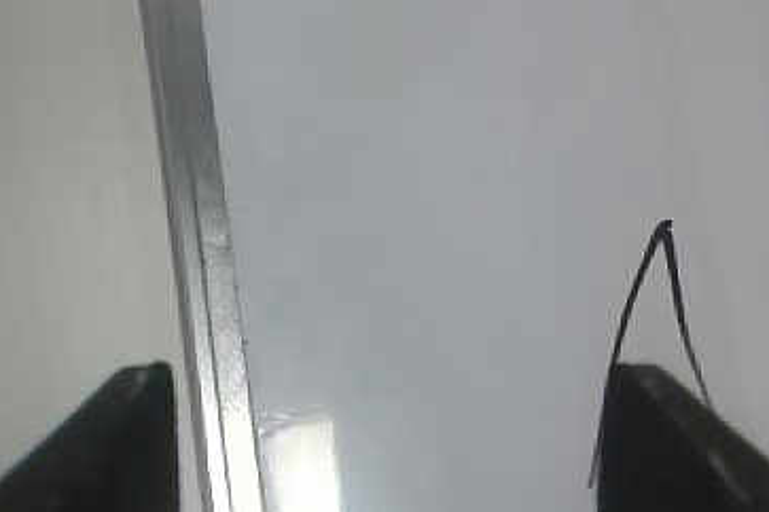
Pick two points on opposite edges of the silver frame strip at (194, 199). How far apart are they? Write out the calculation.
Actual size ≈ 1.8 cm
Edge pixels: (170, 203), (223, 196)
Size in pixels = √((223 − 170)² + (203 − 196)²) = 53 px
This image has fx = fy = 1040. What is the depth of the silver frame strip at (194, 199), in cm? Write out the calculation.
Distance = focal length × actual size ÷ size in pixels = 1040 × 1.8 ÷ 53 = 35.3 cm
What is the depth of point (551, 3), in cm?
38.9
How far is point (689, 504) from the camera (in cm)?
9.0
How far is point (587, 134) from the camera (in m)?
0.390
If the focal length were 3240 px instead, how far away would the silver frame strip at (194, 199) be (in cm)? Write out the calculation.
Distance = focal length × actual size ÷ size in pixels = 3240 × 1.8 ÷ 53 = 110.0 cm
